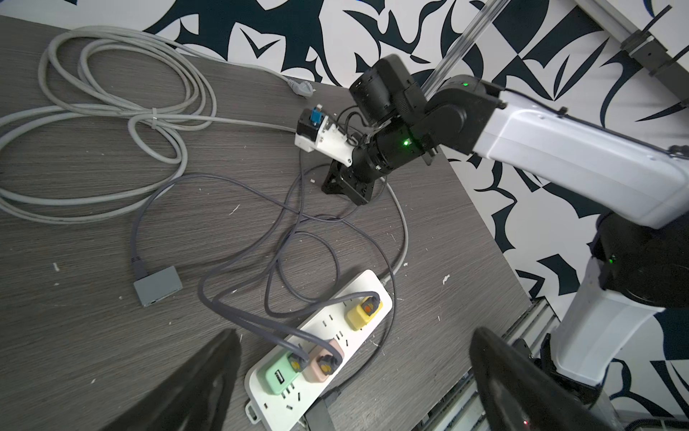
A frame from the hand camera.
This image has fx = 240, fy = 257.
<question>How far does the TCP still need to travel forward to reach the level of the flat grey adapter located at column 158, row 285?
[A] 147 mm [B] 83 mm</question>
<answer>[A] 147 mm</answer>
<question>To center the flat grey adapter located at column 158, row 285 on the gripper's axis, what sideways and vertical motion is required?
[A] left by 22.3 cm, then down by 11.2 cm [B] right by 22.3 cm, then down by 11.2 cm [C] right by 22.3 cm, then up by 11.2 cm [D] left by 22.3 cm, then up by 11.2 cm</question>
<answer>[A] left by 22.3 cm, then down by 11.2 cm</answer>
